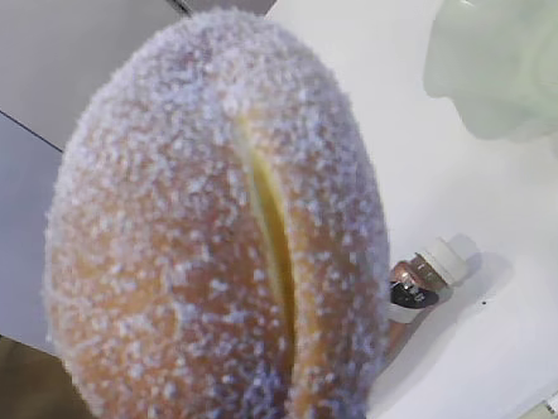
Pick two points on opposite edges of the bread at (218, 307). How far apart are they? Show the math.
Actual span ~ 5.0 cm
Edges: (45, 302), (383, 313)
Span in the image = sqrt((383 - 45)**2 + (313 - 302)**2) = 338 px
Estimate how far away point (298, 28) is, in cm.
73.5
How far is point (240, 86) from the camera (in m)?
0.087
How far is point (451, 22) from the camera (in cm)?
52.8
